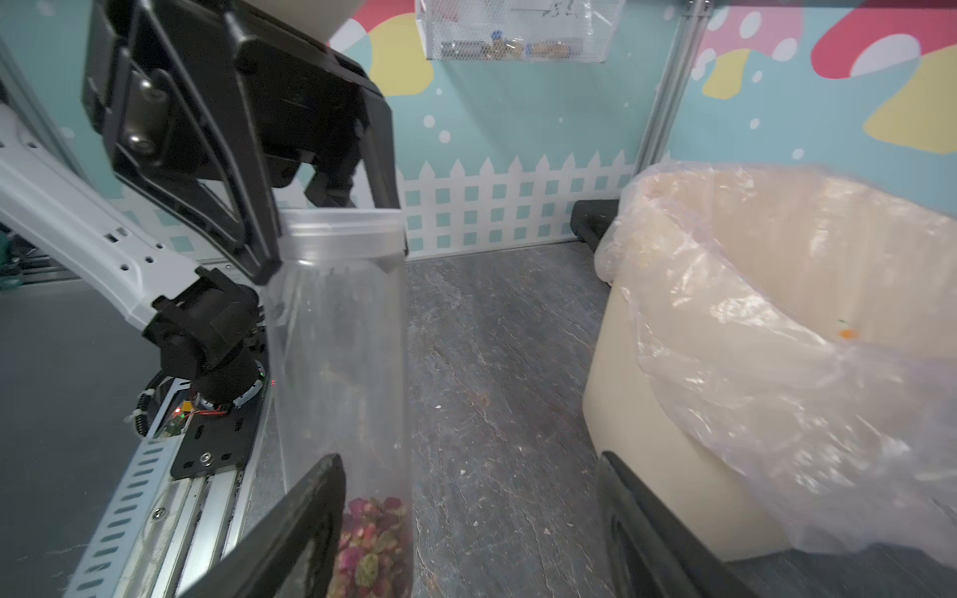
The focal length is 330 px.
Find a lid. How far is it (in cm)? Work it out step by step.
Location: (324, 233)
Opposite edges: (282, 235), (404, 233)
Apparent span = √((404 − 282)² + (235 − 233)²) = 122 px
Actual span ≈ 4.2 cm
Depth = focal length × actual span / apparent span = 330 × 4.2 / 122 = 11.4 cm
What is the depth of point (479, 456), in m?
0.371
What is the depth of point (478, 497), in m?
0.341
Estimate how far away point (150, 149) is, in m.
0.121
